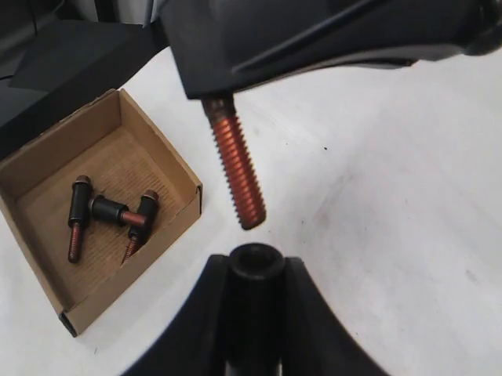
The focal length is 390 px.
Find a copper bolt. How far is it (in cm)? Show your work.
Location: (236, 168)
Opposite edges: (216, 95), (255, 227)
Apparent size = √((255 − 216)² + (227 − 95)²) = 138 px
Real size ≈ 3.7 cm
Distance = focal length × real size / apparent size = 390 × 3.7 / 138 = 10.5 cm
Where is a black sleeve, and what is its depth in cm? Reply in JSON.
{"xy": [255, 262], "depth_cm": 10.4}
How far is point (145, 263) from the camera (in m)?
0.33
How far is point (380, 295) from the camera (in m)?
0.34
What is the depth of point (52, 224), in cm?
35.3
